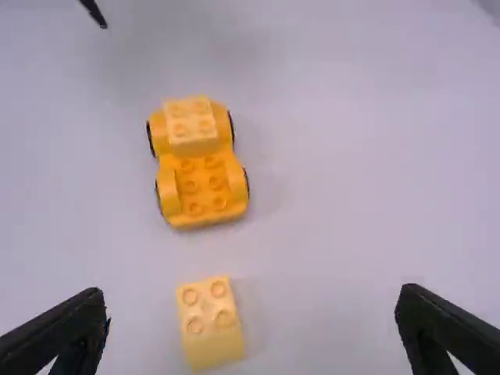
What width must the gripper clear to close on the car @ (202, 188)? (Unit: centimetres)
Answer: 5.2 centimetres.
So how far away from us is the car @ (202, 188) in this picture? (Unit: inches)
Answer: 7.8 inches.
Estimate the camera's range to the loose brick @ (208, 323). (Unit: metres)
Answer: 0.168 metres.
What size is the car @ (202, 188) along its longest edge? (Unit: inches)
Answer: 3.5 inches.
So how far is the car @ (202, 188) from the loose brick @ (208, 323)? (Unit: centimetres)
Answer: 8.1 centimetres.
